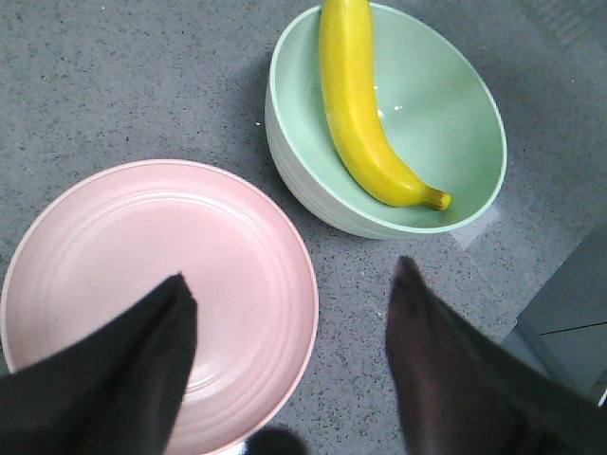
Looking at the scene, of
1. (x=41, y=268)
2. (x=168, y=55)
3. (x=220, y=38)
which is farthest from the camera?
(x=220, y=38)

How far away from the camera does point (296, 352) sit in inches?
12.80

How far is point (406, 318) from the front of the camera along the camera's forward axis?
10.7 cm

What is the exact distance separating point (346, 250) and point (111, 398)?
0.325 m

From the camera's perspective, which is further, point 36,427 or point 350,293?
point 350,293

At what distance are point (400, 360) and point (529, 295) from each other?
1.300ft

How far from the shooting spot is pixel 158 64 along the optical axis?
0.399 metres

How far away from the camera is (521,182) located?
504 mm

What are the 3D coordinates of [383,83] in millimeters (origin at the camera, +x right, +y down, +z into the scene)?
(73, -113, 429)

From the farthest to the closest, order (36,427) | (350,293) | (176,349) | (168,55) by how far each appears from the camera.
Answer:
(168,55) → (350,293) → (176,349) → (36,427)

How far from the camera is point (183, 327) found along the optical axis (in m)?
0.103

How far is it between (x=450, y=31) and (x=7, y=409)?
1.956 ft

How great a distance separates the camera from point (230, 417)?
29.7 cm

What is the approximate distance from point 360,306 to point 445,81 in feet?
0.677

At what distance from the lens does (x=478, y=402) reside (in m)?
0.077

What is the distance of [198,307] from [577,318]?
121.9cm

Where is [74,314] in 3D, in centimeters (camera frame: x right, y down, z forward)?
(-14.6, 6.9, 29.9)

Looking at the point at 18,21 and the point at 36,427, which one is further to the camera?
the point at 18,21

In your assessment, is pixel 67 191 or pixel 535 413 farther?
pixel 67 191

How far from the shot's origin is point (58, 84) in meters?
0.360

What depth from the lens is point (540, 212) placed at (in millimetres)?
497

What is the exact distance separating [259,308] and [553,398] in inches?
11.22

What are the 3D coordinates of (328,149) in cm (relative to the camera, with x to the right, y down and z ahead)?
(2.2, -5.1, 41.5)
